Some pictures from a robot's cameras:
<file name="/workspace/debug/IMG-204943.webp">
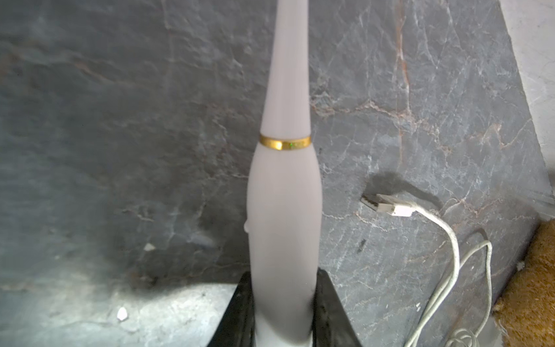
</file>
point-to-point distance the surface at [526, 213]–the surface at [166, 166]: 47.0 cm.
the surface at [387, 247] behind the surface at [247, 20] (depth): 8.2 cm.
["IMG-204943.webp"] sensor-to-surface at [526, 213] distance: 31.2 cm.
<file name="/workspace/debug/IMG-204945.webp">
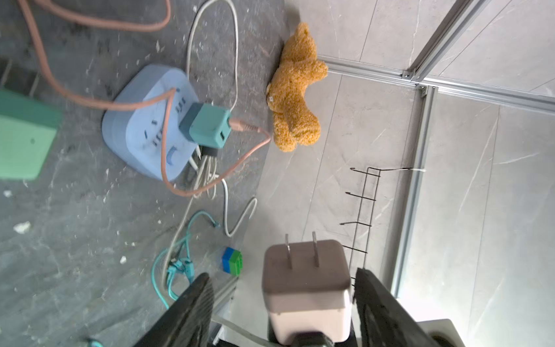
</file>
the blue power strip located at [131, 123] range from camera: 19.0 cm.
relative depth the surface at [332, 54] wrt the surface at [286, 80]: 19.2 cm.
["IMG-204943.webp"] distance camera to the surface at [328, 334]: 7.1 cm.
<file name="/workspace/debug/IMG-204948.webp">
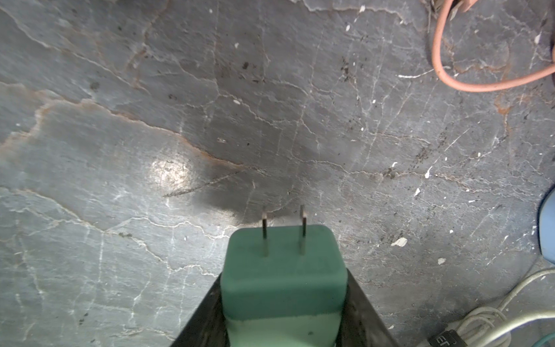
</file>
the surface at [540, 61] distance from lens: 12.7 cm.
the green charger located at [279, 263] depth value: 7.5 cm.
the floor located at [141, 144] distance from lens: 10.2 cm.
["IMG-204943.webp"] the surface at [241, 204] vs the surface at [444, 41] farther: The surface at [444, 41].
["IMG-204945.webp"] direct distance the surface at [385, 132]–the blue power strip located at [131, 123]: 71.8 cm.
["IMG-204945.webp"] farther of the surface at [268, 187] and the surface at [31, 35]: The surface at [268, 187].
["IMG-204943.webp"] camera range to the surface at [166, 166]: 7.2 cm.
